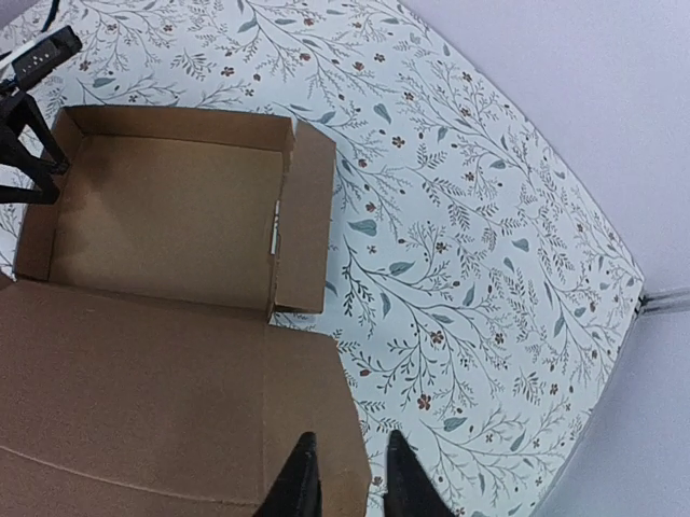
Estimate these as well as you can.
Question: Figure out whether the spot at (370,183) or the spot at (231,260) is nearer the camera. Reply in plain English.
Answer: Of the spot at (231,260) and the spot at (370,183), the lower depth value goes to the spot at (231,260).

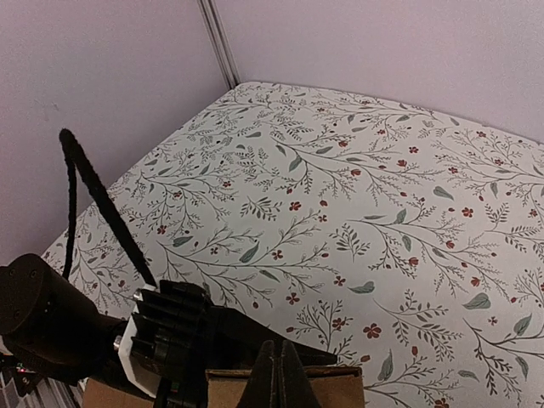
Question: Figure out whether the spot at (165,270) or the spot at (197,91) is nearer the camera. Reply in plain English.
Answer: Of the spot at (197,91) and the spot at (165,270), the lower depth value goes to the spot at (165,270).

